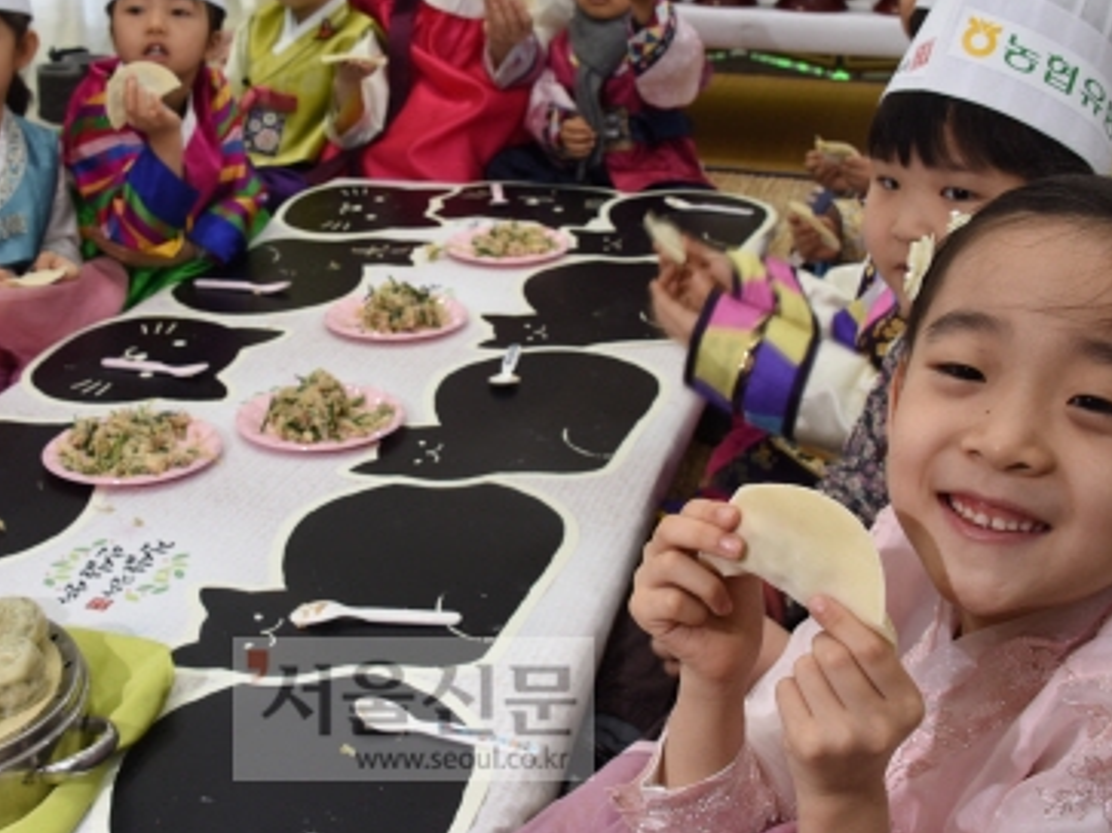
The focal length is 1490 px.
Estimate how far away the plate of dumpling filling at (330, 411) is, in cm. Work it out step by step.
Opposite edges: (236, 419), (403, 413)
True span: about 19.5 cm
Span in pixels = sqrt((403 - 236)^2 + (419 - 413)^2) = 167 px
Distance = focal length * true span / span in pixels = 1490 * 19.5 / 167 = 174.0 cm
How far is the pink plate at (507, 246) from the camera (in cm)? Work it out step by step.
Opposite edges: (442, 243), (574, 243)
True span: about 21.5 cm
Span in pixels = 574 - 442 = 132 px
Distance = focal length * true span / span in pixels = 1490 * 21.5 / 132 = 242.7 cm
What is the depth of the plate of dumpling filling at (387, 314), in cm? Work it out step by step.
Opposite edges: (325, 314), (467, 313)
True span: about 20.1 cm
Span in pixels = sqrt((467 - 325)^2 + (314 - 313)^2) = 142 px
Distance = focal length * true span / span in pixels = 1490 * 20.1 / 142 = 210.9 cm
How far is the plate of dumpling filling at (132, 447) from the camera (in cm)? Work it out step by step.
Opposite edges: (42, 452), (223, 441)
True span: about 20.3 cm
Span in pixels = sqrt((223 - 42)^2 + (452 - 441)^2) = 181 px
Distance = focal length * true span / span in pixels = 1490 * 20.3 / 181 = 167.1 cm
